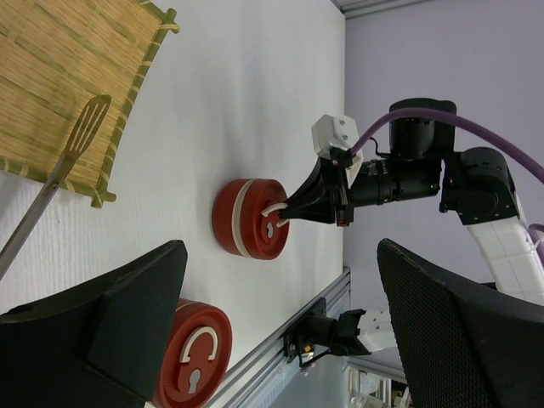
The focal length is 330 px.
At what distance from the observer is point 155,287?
11.5cm

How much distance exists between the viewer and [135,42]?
333 mm

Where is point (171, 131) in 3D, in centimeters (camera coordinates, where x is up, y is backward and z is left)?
(8.7, -39.3, 12.5)

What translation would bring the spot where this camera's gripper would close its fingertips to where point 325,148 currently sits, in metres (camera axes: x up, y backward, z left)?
(0.077, -0.194, -0.049)

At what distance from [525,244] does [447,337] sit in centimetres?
39.0

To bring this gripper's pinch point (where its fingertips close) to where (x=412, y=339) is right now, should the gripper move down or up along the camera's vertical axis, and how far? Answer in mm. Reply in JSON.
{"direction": "down", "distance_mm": 25}

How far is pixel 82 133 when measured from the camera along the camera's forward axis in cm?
27.7

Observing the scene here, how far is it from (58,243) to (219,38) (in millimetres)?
330

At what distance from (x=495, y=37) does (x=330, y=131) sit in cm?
67.6

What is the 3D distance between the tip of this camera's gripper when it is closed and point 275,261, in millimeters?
484

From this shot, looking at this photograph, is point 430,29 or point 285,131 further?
point 430,29

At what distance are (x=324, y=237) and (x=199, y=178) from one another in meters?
0.46

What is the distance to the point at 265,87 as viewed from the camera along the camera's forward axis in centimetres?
56.2

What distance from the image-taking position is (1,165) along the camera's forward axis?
244 mm

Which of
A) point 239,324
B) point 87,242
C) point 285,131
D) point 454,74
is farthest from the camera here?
point 454,74

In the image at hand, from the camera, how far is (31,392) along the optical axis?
64 millimetres

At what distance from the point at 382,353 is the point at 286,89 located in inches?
32.30

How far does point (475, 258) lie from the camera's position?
0.84 m

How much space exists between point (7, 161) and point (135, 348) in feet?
0.75

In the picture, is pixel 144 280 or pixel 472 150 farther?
pixel 472 150

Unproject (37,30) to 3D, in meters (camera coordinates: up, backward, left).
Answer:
(0.141, -0.265, 0.192)

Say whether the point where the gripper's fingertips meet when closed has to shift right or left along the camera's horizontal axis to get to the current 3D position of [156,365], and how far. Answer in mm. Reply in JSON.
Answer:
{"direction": "left", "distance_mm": 44}

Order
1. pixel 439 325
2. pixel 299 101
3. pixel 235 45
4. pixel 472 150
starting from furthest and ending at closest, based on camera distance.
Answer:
pixel 299 101 → pixel 235 45 → pixel 472 150 → pixel 439 325

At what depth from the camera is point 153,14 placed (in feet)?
1.11

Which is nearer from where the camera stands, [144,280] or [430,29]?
[144,280]

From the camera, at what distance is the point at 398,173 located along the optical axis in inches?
15.67

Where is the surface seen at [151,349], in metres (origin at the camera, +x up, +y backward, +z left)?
(-0.050, -0.113, 0.043)
